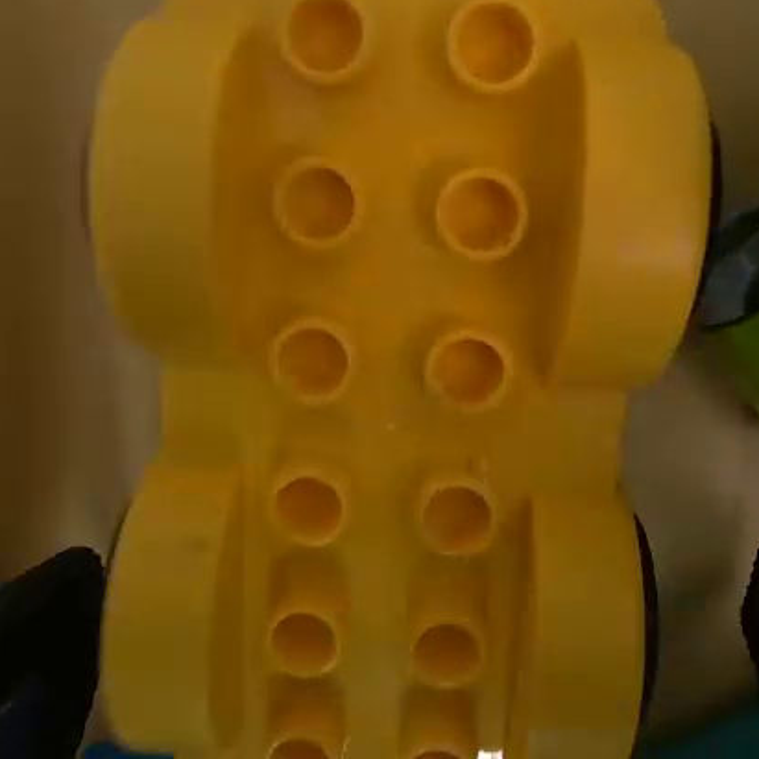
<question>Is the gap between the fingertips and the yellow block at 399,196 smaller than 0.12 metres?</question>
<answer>yep</answer>
